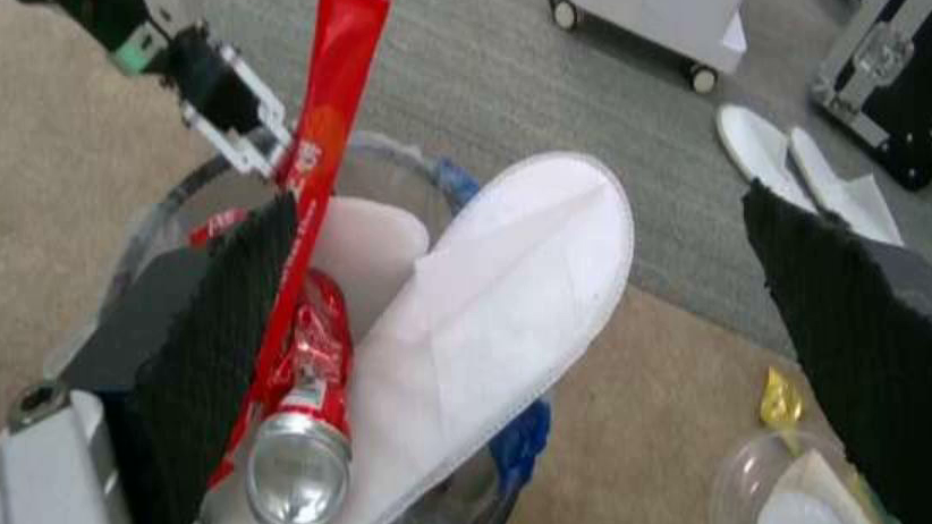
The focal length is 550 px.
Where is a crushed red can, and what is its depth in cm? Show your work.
Position in the image: (298, 465)
Opposite edges: (266, 393), (346, 411)
Size in the image = √((346 - 266)² + (411 - 393)²) = 82 px
True size ≈ 4.3 cm
Distance from the camera = focal length × true size / size in the image = 550 × 4.3 / 82 = 28.8 cm
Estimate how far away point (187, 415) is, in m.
0.079
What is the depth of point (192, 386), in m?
0.081
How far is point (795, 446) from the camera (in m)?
0.631
